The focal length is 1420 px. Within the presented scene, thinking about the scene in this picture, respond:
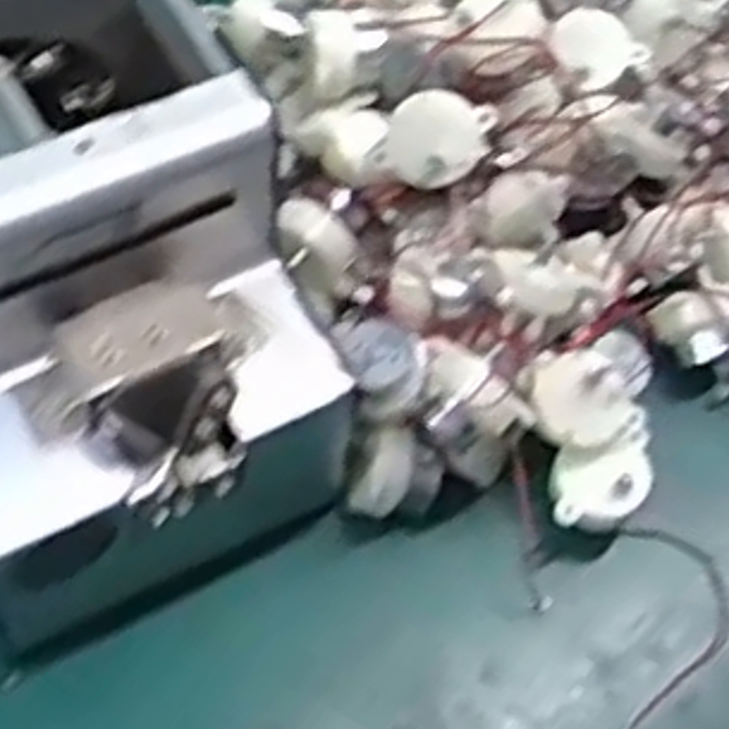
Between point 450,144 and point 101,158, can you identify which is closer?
point 101,158

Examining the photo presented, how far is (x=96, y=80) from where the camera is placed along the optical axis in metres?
0.473

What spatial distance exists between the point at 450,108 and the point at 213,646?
0.197 meters

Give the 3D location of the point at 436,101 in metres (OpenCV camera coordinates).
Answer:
(0.024, -0.089, 0.475)

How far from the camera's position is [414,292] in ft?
1.596

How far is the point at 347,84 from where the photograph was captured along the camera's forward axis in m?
0.517

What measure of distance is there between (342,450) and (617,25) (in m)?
0.194

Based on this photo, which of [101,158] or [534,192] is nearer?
[101,158]

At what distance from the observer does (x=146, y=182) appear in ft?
1.296

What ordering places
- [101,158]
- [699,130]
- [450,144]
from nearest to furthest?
1. [101,158]
2. [450,144]
3. [699,130]

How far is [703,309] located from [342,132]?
0.479 ft

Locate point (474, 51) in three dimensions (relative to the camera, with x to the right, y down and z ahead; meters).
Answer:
(0.039, -0.110, 0.496)

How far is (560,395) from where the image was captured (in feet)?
1.578

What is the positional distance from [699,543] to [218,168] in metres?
0.225

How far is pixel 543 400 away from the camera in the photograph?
0.480 meters

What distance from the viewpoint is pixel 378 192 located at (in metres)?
0.497

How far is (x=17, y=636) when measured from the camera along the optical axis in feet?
1.531

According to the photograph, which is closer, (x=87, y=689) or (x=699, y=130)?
(x=87, y=689)

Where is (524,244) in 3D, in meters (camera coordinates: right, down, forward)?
(0.058, -0.043, 0.511)

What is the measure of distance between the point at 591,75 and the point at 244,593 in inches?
9.14

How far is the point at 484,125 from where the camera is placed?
1.569ft

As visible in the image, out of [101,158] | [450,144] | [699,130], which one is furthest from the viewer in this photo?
[699,130]

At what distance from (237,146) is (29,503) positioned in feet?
0.384
